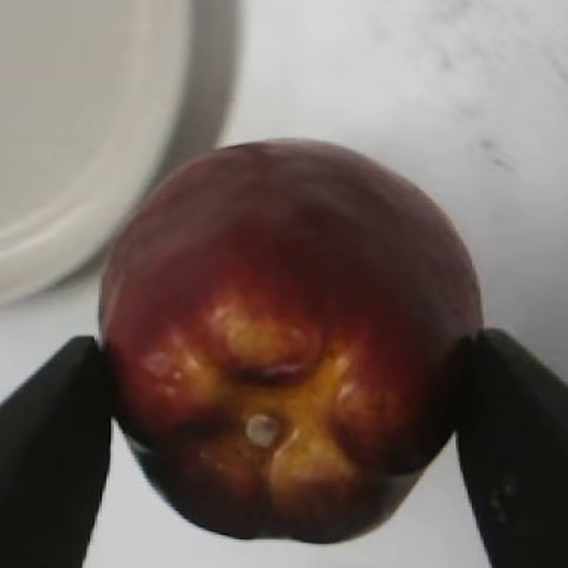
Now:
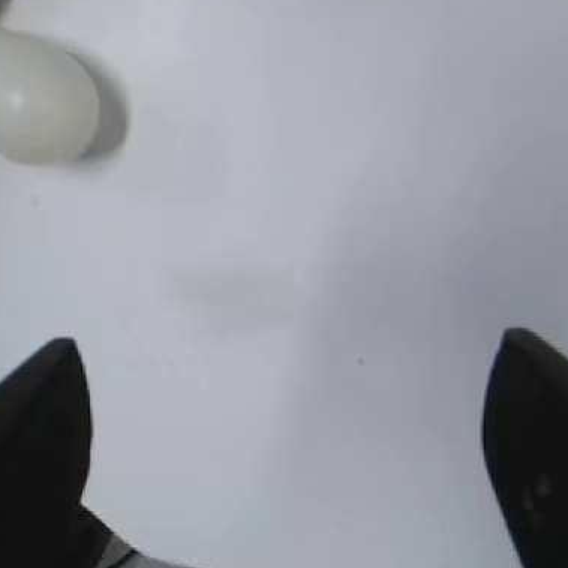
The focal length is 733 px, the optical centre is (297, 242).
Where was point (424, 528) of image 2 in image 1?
out of view
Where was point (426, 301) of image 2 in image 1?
out of view
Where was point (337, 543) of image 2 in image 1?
out of view
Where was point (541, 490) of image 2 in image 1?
on the gripper
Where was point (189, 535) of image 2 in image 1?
out of view
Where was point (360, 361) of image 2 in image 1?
out of view
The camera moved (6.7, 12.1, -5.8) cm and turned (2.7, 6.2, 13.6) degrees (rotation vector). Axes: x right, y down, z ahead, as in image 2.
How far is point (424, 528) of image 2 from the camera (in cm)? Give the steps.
Same point in image 1: out of view, so can't triangulate
Depth ~ 33.5 cm
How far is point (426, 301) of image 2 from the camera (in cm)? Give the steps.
Same point in image 1: out of view, so can't triangulate
Depth ~ 31.8 cm
